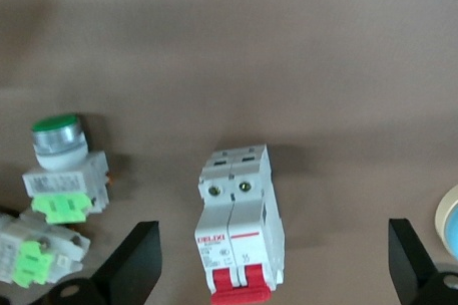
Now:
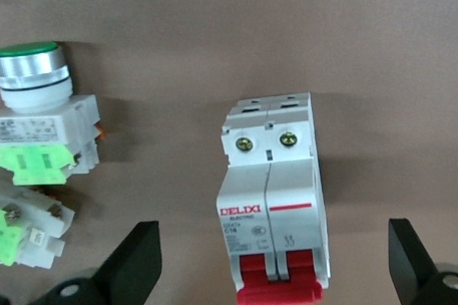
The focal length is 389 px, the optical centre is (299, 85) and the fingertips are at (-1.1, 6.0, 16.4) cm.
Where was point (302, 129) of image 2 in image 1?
[254, 179]
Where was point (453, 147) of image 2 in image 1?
[376, 181]
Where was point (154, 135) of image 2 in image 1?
[150, 180]
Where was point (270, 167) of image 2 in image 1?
[233, 205]
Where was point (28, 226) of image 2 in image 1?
[56, 253]
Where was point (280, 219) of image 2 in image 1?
[239, 244]
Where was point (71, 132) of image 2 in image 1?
[89, 183]
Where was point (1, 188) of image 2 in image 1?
[35, 225]
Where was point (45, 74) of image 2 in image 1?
[69, 142]
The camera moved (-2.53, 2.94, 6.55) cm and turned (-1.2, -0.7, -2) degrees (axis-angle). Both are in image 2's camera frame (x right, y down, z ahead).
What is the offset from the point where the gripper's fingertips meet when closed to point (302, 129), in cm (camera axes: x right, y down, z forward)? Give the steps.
In image 1: (254, 179)
Lens distortion: small
Without the rotation = (254, 179) rotated by (1.2, 0.7, 2) degrees = (256, 169)
Parallax in x = 256 - 302 = -46 px
Pixels from centre = 256 - 299 = -43 px
Depth = (focal length * move right - pixels from centre * move ahead) / parallax = (389 * (-2.53) - (-43) * 6.55) / (-46) = (-984.17 - (-281.65)) / (-46) = -702.52 / (-46) = 15.3 cm
Right of the camera = (x - centre x) * depth / focal length = (302 - 299) * 15.3 / 389 = 0.1 cm
Down from the camera = (y - centre y) * depth / focal length = (129 - 85) * 15.3 / 389 = 1.7 cm
From the fingertips = (right, down, depth) - fingertips = (0.1, 1.7, 15.3) - (-1.1, 6.0, 16.4) = (1.2, -4.3, -1.1) cm
If I closed now, would that point be between the fingertips? no
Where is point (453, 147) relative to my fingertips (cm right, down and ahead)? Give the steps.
In image 1: (376, 181)
Lens distortion: small
Without the rotation = (376, 181) rotated by (1.2, 0.7, 2) degrees = (377, 175)
Parallax in x = 377 - 453 = -76 px
Pixels from centre = 377 - 299 = 78 px
Depth = (focal length * move right - pixels from centre * move ahead) / parallax = (389 * (-2.53) - 78 * 6.55) / (-76) = (-984.17 - 510.9) / (-76) = -1495.07 / (-76) = 19.7 cm
Right of the camera = (x - centre x) * depth / focal length = (453 - 299) * 19.7 / 389 = 7.8 cm
Down from the camera = (y - centre y) * depth / focal length = (147 - 85) * 19.7 / 389 = 3.1 cm
From the fingertips = (right, down, depth) - fingertips = (7.8, 3.1, 19.7) - (-1.1, 6.0, 16.4) = (8.9, -2.9, 3.3) cm
If I closed now, would that point be between the fingertips? no
